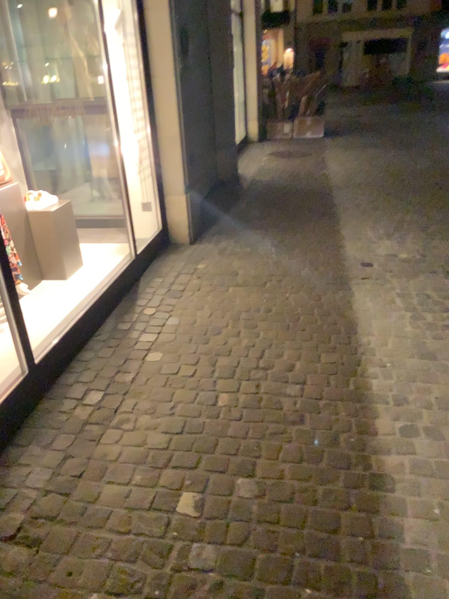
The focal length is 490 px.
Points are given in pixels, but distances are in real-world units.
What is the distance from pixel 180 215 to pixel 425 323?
85.5 inches

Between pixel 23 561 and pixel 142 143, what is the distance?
3274mm

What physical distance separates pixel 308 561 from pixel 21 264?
2512 mm

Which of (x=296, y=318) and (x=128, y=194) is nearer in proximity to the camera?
(x=296, y=318)

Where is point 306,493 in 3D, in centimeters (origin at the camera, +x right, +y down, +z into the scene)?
(29, 71, 175)

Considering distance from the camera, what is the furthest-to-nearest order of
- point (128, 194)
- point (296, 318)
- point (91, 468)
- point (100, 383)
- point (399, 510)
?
point (128, 194) > point (296, 318) > point (100, 383) > point (91, 468) > point (399, 510)

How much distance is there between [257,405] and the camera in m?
2.22

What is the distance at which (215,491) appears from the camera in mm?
1772

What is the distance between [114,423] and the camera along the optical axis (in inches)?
83.9

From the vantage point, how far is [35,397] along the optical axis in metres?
2.25

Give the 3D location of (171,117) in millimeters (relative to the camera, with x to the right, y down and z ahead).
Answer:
(-412, -1372, 3861)

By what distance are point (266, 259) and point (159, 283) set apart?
882mm

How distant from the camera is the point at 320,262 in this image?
3.72m

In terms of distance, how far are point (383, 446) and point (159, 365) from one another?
1149 millimetres

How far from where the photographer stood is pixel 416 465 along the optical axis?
1.85 m

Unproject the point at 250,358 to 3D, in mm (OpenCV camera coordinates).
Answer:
(139, 337, 2568)

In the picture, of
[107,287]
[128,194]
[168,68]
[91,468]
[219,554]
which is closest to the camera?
[219,554]

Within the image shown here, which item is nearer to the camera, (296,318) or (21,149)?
(296,318)

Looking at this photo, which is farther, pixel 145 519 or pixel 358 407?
pixel 358 407

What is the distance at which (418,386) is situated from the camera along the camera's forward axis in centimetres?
230

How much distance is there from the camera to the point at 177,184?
13.3ft

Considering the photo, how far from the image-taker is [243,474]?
1840 mm

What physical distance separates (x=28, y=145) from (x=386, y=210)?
3.37m
